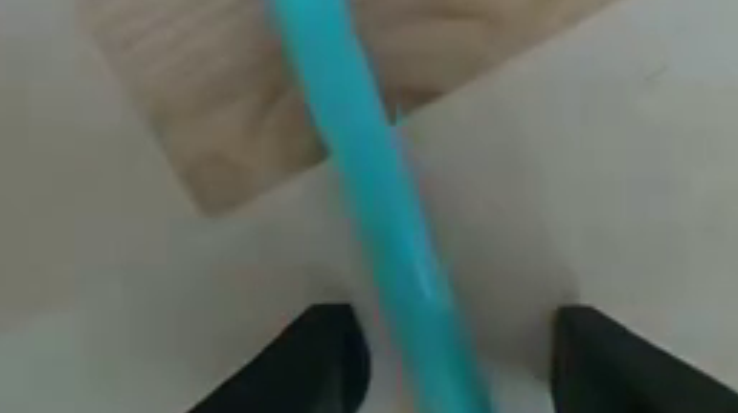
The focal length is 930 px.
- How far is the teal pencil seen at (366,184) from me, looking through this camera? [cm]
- ~9 cm.
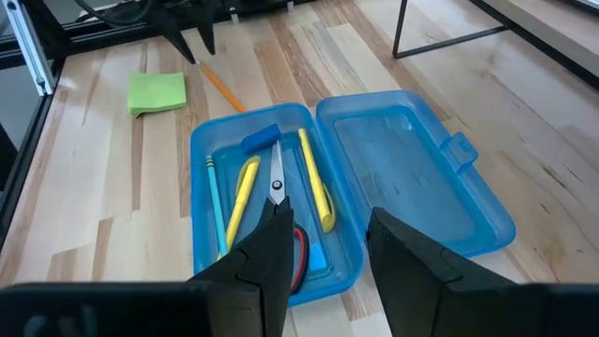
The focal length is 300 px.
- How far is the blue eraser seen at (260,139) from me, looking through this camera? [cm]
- ~37 cm.
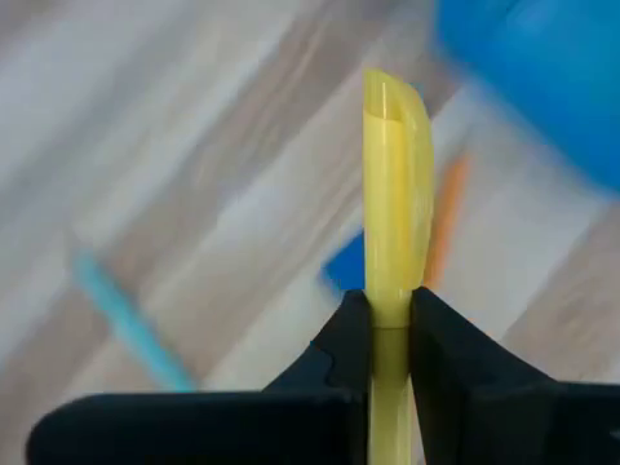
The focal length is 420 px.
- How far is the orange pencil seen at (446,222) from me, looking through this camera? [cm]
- ~19 cm.
